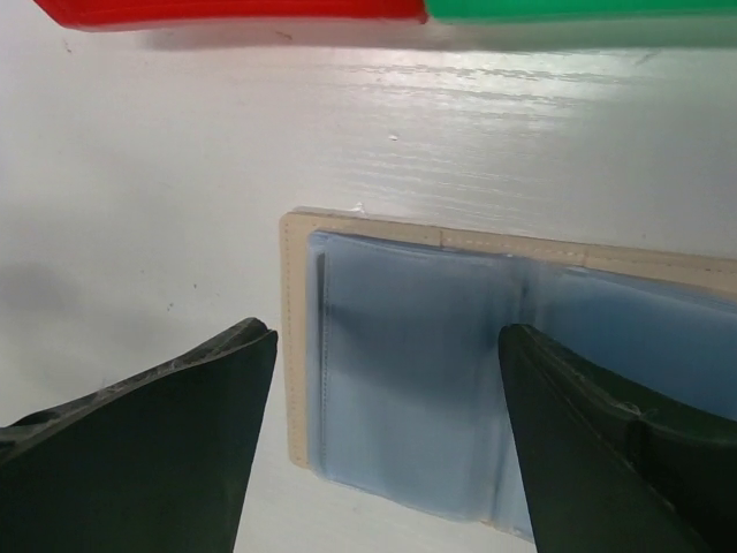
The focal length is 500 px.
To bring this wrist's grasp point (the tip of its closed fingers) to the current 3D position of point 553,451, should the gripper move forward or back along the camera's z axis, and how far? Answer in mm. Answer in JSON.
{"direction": "back", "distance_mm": 48}

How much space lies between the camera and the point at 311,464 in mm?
207

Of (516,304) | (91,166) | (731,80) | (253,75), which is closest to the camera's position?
(731,80)

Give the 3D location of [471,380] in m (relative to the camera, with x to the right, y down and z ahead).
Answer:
(0.034, 0.034, 0.163)

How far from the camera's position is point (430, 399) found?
0.17 m

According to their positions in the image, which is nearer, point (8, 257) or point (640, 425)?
point (640, 425)

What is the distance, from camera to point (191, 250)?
20.3 centimetres

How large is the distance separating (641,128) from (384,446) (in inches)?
5.34

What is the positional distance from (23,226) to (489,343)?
8.78 inches

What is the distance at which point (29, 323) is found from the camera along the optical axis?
260 millimetres

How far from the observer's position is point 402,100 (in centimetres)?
15.2

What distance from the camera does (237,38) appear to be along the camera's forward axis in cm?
17.0

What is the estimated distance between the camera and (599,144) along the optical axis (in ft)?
0.44

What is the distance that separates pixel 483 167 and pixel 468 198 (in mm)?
10

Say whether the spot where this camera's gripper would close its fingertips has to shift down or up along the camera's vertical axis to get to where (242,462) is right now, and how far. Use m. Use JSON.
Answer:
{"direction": "down", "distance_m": 0.028}

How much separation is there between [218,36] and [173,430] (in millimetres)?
141

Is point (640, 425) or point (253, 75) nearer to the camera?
point (640, 425)

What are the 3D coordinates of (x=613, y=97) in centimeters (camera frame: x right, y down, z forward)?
(6.6, -4.8, 12.9)

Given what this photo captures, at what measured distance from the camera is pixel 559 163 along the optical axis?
0.455 ft

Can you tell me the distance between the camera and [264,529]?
23.1cm

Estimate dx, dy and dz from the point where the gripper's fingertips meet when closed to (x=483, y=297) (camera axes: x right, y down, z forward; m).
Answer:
(0.031, -0.011, 0.005)

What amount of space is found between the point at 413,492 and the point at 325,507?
1.86 inches

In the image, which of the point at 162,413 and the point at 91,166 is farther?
the point at 91,166

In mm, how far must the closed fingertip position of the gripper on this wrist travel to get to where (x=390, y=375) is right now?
32

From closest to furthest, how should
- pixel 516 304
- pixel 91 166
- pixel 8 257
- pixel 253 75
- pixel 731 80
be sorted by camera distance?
pixel 731 80 → pixel 516 304 → pixel 253 75 → pixel 91 166 → pixel 8 257

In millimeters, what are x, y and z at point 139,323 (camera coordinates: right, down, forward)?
(-102, 21, 227)

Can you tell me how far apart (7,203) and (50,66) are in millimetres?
74
